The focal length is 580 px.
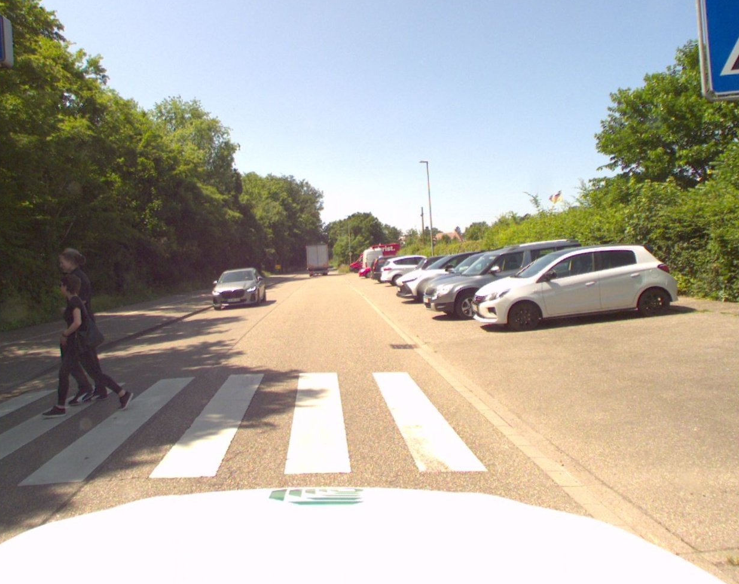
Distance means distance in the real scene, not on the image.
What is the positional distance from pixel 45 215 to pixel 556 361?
894 inches

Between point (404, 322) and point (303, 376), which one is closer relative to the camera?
point (303, 376)

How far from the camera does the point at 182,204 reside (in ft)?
120

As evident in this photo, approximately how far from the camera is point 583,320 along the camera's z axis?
40.5 ft

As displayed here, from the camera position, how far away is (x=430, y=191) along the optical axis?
42.9m

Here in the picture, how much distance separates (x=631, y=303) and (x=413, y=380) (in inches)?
240

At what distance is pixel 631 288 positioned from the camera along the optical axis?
1175 cm

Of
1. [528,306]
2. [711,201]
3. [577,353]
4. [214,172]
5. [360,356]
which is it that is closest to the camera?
[577,353]

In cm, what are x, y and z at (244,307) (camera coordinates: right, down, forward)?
(-512, 59, 2271)

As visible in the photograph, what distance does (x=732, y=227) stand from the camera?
42.7 ft

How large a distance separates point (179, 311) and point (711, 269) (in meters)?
16.9

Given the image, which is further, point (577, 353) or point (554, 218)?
point (554, 218)

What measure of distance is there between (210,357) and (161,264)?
1126 inches

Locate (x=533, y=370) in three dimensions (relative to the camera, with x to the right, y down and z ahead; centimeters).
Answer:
(209, 101, 794)

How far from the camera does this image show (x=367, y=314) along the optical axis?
17.5 meters

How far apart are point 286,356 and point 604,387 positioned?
5038mm

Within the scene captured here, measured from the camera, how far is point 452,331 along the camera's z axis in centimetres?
1247

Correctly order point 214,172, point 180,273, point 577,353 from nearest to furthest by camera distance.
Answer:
point 577,353, point 180,273, point 214,172

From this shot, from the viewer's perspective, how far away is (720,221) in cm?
1322

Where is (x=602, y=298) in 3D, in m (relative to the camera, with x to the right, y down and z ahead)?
(4.40, 0.12, 11.76)

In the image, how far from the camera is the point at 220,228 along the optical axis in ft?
162

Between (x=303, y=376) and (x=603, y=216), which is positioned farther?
(x=603, y=216)

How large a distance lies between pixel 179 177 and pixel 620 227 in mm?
28120
